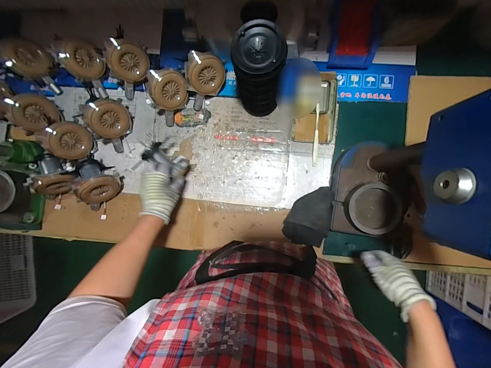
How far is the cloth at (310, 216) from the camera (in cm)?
57.3
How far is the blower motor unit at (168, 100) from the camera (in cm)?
58.7
